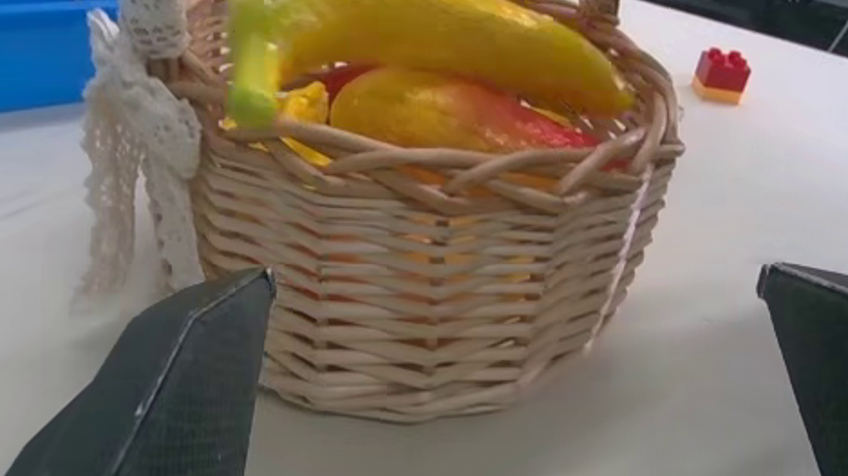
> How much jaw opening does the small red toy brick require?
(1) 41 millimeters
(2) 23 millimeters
(1)
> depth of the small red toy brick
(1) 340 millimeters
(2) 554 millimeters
(2)
